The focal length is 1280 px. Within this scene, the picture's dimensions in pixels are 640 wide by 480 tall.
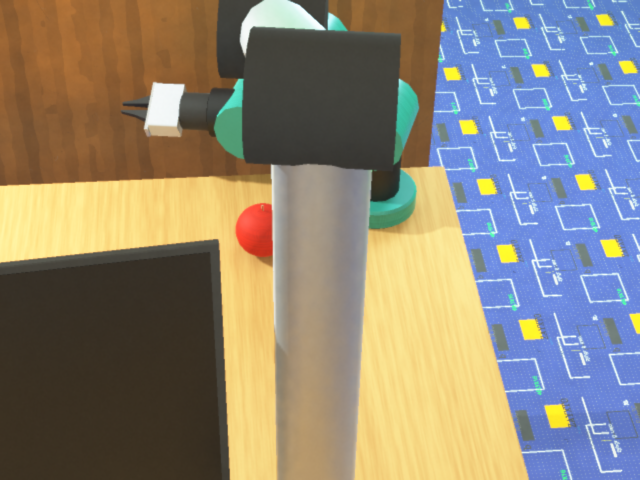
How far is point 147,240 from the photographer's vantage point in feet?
6.458

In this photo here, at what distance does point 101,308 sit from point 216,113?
843 millimetres

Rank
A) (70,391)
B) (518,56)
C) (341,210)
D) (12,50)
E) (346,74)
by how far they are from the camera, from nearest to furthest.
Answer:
(346,74)
(341,210)
(70,391)
(12,50)
(518,56)

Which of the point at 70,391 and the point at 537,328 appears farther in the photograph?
the point at 537,328

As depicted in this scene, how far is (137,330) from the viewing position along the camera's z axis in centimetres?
123.0

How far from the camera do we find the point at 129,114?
2.054m

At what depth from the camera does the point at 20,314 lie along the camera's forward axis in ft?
3.901

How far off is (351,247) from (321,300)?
0.192ft

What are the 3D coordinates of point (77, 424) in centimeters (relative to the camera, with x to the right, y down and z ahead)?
(-24.6, 18.8, 130.1)

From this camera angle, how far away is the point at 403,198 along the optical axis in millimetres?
2001

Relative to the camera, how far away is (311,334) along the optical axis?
3.555 feet

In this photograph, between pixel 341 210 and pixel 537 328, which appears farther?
pixel 537 328

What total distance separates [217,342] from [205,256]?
0.379 ft

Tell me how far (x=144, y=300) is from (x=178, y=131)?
2.811 ft

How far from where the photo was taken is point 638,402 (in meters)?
2.883

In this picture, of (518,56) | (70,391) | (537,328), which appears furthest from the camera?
(518,56)

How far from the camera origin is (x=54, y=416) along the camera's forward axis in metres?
1.287

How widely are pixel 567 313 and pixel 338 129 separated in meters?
2.273

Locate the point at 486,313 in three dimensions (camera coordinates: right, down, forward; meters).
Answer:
(0.402, 0.177, 3.090)

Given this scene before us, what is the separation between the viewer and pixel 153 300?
3.965 feet

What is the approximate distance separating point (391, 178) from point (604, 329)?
126.2 cm

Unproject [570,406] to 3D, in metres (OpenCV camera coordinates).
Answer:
(0.562, 0.373, 2.870)

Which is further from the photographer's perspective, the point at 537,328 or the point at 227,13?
the point at 537,328
